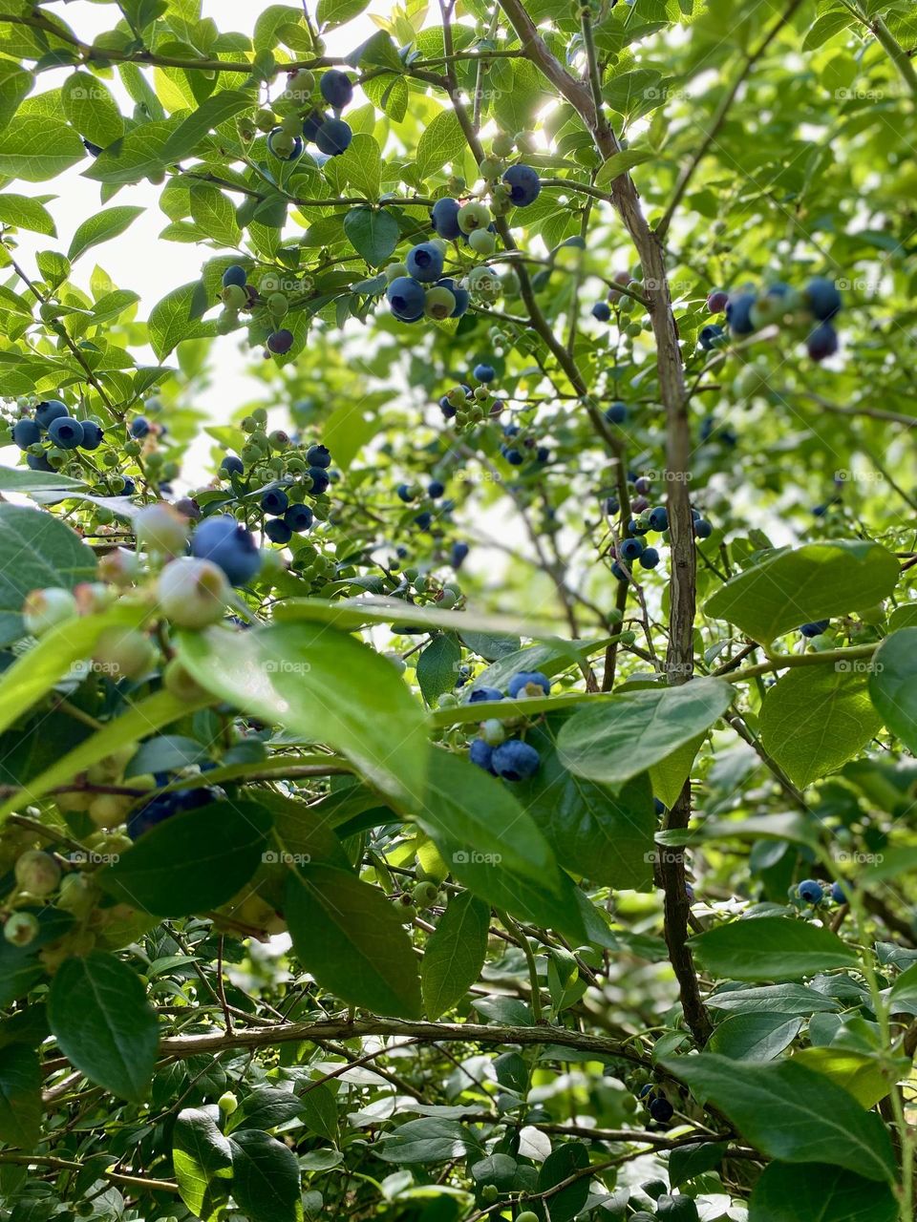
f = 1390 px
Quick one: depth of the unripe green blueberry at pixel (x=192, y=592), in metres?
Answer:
The depth is 0.248 metres.
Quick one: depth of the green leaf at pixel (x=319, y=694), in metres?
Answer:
The depth is 0.235 metres.
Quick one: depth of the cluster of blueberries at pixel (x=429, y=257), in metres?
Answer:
The depth is 0.427 metres.
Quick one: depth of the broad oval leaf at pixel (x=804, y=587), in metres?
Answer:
The depth is 0.318 metres.
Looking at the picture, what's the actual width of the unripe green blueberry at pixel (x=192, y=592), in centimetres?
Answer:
About 1.3 centimetres.
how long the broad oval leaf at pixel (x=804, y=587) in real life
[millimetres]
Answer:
I'd guess 45 millimetres.
